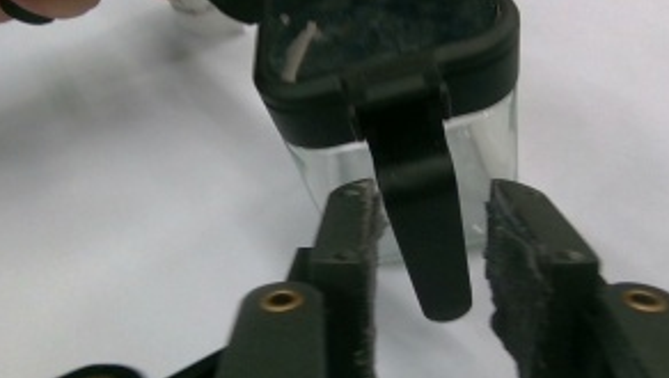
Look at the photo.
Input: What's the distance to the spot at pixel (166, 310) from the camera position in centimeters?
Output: 20.3 centimetres
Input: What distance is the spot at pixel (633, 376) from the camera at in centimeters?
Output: 5.4 centimetres
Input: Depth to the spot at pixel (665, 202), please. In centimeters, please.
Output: 16.9 centimetres
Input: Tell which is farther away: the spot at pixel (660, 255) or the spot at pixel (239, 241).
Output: the spot at pixel (239, 241)
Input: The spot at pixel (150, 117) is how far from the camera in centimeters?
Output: 29.8 centimetres
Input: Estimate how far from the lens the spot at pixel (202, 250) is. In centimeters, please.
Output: 21.8 centimetres
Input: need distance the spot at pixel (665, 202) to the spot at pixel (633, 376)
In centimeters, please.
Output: 14.5 centimetres
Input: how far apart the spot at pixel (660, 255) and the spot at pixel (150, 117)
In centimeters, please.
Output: 26.4 centimetres
